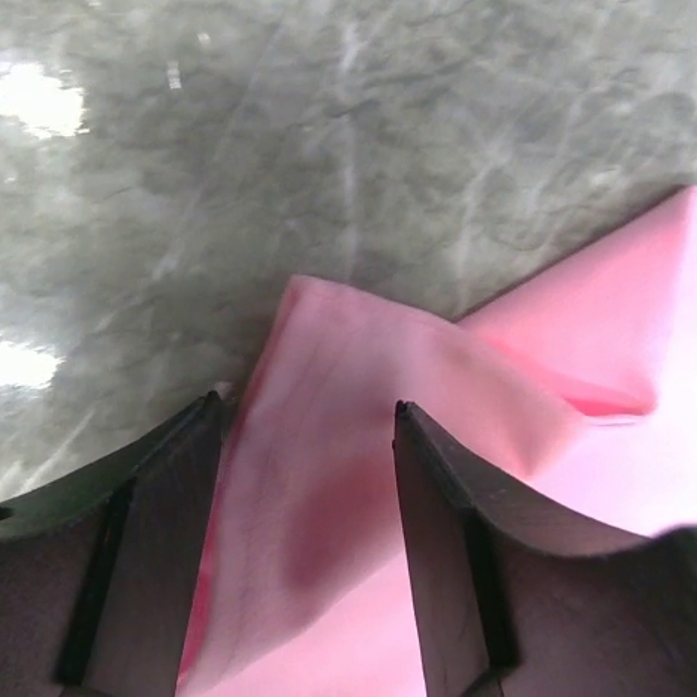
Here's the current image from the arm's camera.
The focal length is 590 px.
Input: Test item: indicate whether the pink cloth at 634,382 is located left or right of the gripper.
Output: right
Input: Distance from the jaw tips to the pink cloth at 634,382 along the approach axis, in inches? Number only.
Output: 1.3
